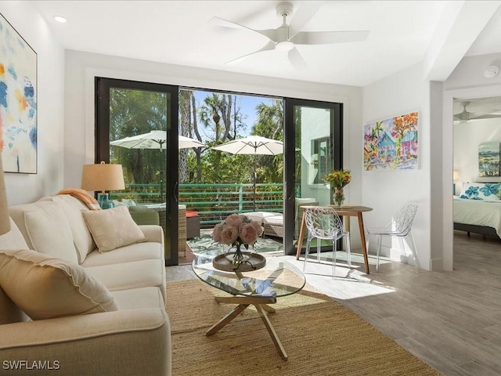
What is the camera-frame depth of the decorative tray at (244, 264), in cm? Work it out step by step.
Edges: (212, 262), (266, 261)
Physical size parallel to the image plane ≈ 37.4 cm
Apparent size = sqrt((266 - 212)^2 + (262 - 261)^2) = 54 px
Focal length ≈ 310 px
Depth = focal length * physical size / apparent size = 310 * 37.4 / 54 = 214.7 cm
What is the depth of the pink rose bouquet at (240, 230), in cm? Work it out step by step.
Edges: (214, 227), (262, 233)
Physical size parallel to the image plane ≈ 33.0 cm
Apparent size = sqrt((262 - 214)^2 + (233 - 227)^2) = 48 px
Depth = focal length * physical size / apparent size = 310 * 33.0 / 48 = 213.1 cm
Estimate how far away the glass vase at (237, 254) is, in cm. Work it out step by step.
Edges: (237, 241), (237, 264)
Physical size parallel to the image plane ≈ 15.9 cm
Apparent size = 264 - 241 = 23 px
Depth = focal length * physical size / apparent size = 310 * 15.9 / 23 = 214.3 cm
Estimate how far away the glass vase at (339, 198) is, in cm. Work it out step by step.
Edges: (338, 188), (339, 206)
Physical size parallel to the image plane ≈ 24.2 cm
Apparent size = sqrt((339 - 338)^2 + (206 - 188)^2) = 18 px
Depth = focal length * physical size / apparent size = 310 * 24.2 / 18 = 416.8 cm
